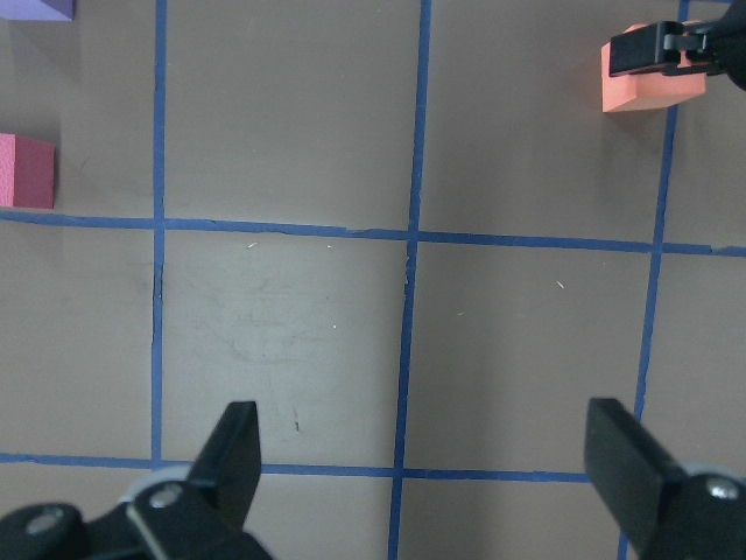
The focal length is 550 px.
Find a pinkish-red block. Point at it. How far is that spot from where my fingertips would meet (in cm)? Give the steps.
Where the fingertips would meet: at (421, 410), depth ≈ 15.9 cm
Pinkish-red block: at (27, 160), depth ≈ 48.2 cm
Ahead = object depth − fingertip depth = 48.2 − 15.9 = 32.3 cm
Right of the fingertips ≈ -32.6 cm
Down from the fingertips ≈ -14.3 cm
Distance = √(ahead² + right² + down²) = √(32.3² + (-32.6)² + (-14.3)²) = 48.1 cm
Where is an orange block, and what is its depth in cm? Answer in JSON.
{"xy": [627, 92], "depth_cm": 46.9}
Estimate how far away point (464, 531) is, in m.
0.560
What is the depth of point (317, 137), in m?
0.510
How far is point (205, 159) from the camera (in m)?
0.509
